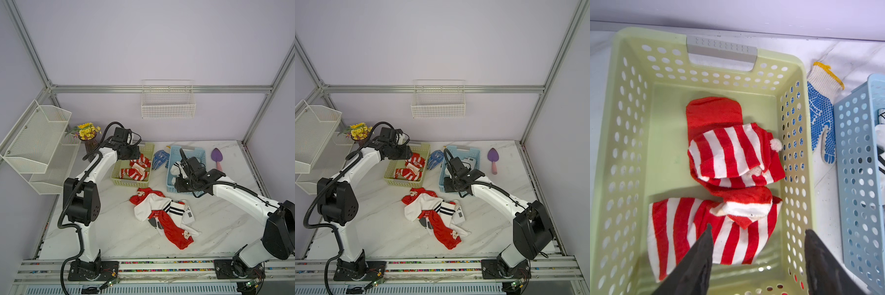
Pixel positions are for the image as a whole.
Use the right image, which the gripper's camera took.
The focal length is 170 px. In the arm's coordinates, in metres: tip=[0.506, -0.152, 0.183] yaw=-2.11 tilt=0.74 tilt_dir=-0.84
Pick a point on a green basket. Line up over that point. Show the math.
Green basket: at (631, 142)
Where the gripper would land: (739, 214)
Error right in the picture ≈ -0.120 m
Error up in the picture ≈ 0.072 m
Picture right, in the arm's axes = (cos(yaw), sin(yaw)) = (cos(-2.11), sin(-2.11)) = (-0.513, -0.858)
Picture up, in the arm's axes = (-sin(yaw), cos(yaw)) = (0.858, -0.513)
Move = error right × picture right + error up × picture up = -0.120 × (-0.513, -0.858) + 0.072 × (0.858, -0.513) = (0.123, 0.066) m
New position = tip + move = (0.506, -0.152) + (0.123, 0.066) = (0.629, -0.086) m
Length of the move = √(0.123² + 0.066²) = 0.140 m
Lined up already (within 0.02 m)? 0.140 ≥ 0.02, so no
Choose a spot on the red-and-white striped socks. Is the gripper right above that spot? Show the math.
Red-and-white striped socks: at (730, 151)
Where the gripper would land: (739, 214)
Error right in the picture ≈ -0.011 m
Error up in the picture ≈ 0.068 m
Picture right, in the arm's axes = (cos(yaw), sin(yaw)) = (cos(-2.11), sin(-2.11)) = (-0.513, -0.858)
Picture up, in the arm's axes = (-sin(yaw), cos(yaw)) = (0.858, -0.513)
Move = error right × picture right + error up × picture up = -0.011 × (-0.513, -0.858) + 0.068 × (0.858, -0.513) = (0.064, -0.025) m
New position = tip + move = (0.506, -0.152) + (0.064, -0.025) = (0.570, -0.177) m
Length of the move = √(0.064² + (-0.025)²) = 0.069 m
Lined up (within 0.02 m)? 0.069 ≥ 0.02, so no
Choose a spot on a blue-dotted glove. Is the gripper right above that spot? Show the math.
Blue-dotted glove: at (820, 118)
Where the gripper would land: (739, 214)
Error right in the picture ≈ 0.151 m
Error up in the picture ≈ 0.141 m
Picture right, in the arm's axes = (cos(yaw), sin(yaw)) = (cos(-2.11), sin(-2.11)) = (-0.513, -0.858)
Picture up, in the arm's axes = (-sin(yaw), cos(yaw)) = (0.858, -0.513)
Move = error right × picture right + error up × picture up = 0.151 × (-0.513, -0.858) + 0.141 × (0.858, -0.513) = (0.044, -0.202) m
New position = tip + move = (0.506, -0.152) + (0.044, -0.202) = (0.550, -0.354) m
Length of the move = √(0.044² + (-0.202)²) = 0.207 m
Lined up (within 0.02 m)? 0.207 ≥ 0.02, so no
